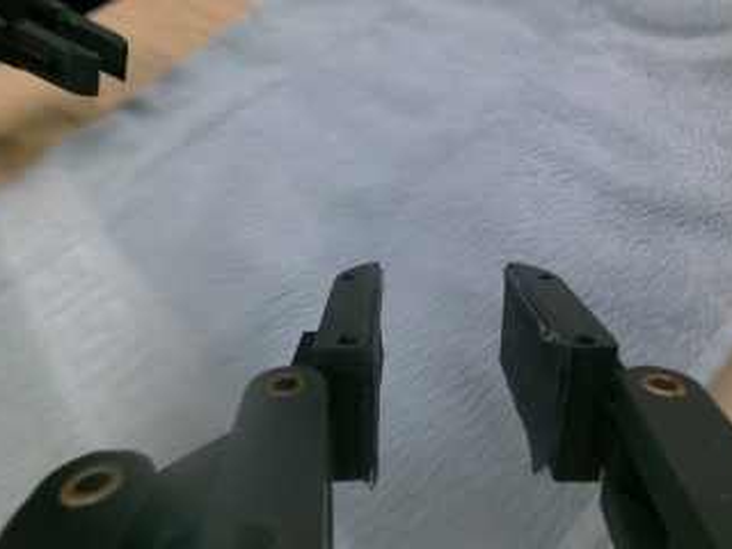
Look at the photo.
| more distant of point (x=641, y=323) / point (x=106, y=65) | point (x=106, y=65) |
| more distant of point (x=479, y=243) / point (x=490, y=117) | point (x=490, y=117) |
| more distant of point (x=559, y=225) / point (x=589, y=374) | point (x=559, y=225) |
